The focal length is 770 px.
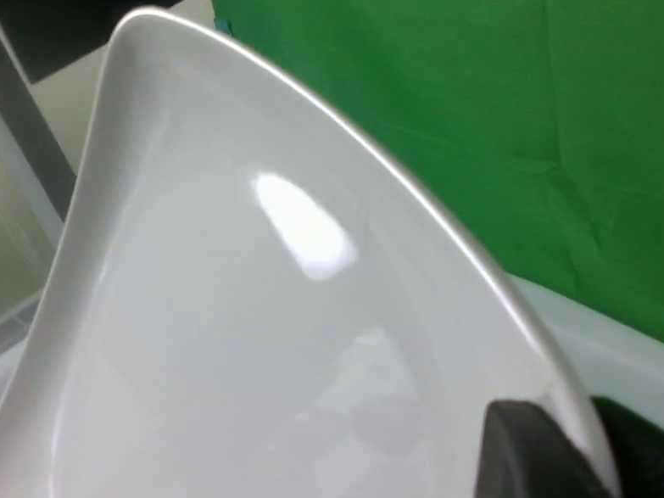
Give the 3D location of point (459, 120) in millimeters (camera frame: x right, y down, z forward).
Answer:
(79, -81, 491)

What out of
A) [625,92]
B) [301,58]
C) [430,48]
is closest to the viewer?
[625,92]

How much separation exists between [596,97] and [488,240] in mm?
142

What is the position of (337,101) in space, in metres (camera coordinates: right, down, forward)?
(0.004, -0.110, 0.573)

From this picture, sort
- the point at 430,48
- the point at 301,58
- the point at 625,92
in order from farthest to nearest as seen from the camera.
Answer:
the point at 301,58
the point at 430,48
the point at 625,92

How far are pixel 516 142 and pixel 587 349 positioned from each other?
0.413ft

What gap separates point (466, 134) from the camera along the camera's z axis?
1.618 feet

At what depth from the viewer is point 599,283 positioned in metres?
0.48

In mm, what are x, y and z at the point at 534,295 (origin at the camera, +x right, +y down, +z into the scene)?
(121, 28, 472)

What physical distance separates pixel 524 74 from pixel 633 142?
70mm

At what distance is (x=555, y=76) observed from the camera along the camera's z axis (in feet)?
1.38

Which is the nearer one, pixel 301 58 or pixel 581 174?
pixel 581 174

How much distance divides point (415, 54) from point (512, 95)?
74 millimetres

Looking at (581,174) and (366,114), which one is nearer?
(581,174)

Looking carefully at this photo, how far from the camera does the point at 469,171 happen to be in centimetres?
50.8

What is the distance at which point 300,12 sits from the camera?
554 mm

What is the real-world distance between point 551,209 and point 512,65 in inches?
3.58

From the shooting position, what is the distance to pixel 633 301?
465 millimetres

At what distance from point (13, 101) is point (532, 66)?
18.74 inches

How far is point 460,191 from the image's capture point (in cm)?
52.5

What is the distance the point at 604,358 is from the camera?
16.85 inches

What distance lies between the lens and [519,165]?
0.47m

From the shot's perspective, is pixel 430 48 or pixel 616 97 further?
pixel 430 48
